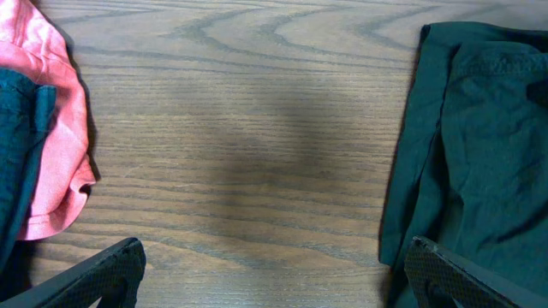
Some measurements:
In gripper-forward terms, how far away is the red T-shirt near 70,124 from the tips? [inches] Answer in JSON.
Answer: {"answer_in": 6.6}
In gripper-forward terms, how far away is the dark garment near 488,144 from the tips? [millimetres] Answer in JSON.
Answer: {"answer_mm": 163}
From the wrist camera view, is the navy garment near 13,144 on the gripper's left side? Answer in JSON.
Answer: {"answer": true}
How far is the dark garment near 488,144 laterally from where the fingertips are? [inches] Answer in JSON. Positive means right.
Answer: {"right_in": 7.8}
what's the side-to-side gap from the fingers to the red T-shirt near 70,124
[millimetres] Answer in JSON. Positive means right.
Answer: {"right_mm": -188}
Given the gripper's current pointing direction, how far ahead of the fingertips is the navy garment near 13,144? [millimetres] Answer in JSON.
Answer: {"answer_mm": 123}
